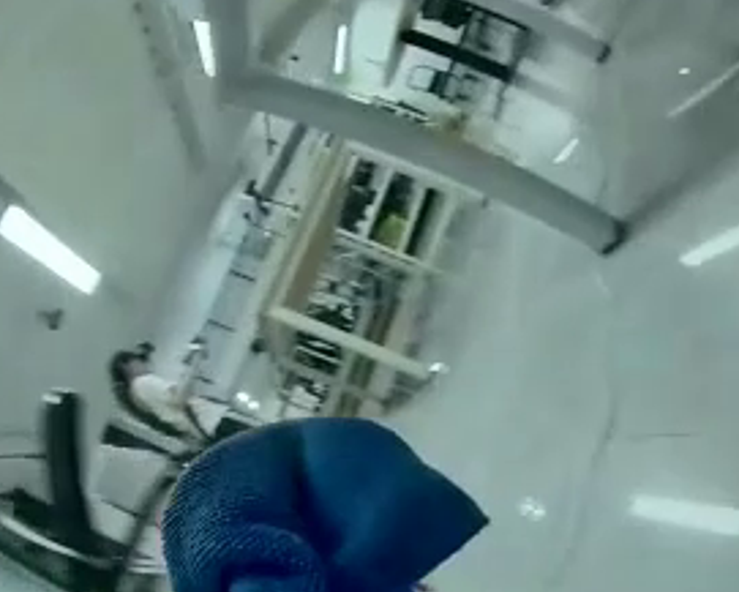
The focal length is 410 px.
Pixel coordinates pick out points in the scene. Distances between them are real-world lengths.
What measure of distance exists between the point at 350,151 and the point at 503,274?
0.95 m

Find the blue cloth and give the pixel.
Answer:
(301, 511)

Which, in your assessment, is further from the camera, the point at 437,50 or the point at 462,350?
the point at 437,50

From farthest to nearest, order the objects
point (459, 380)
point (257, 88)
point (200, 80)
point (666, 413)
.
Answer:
point (200, 80) > point (459, 380) > point (257, 88) > point (666, 413)

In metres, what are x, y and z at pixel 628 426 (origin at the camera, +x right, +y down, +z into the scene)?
(0.353, 0.156, 0.503)

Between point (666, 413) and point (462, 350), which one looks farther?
point (462, 350)

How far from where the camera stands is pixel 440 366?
1.58 meters

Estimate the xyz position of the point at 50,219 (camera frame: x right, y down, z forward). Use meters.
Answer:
(-2.234, -0.674, 2.517)

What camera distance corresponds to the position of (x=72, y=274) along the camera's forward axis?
2592 millimetres

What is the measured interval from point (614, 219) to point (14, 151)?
311.7cm

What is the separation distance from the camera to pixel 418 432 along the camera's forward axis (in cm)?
147.5

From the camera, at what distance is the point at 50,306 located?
9.297ft

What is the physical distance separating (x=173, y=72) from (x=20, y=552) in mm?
3933

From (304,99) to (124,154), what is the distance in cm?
342.7

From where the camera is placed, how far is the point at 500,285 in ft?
4.24

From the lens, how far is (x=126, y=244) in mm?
3734

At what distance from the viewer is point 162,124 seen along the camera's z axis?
371.8cm

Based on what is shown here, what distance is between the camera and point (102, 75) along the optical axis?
271.8 cm
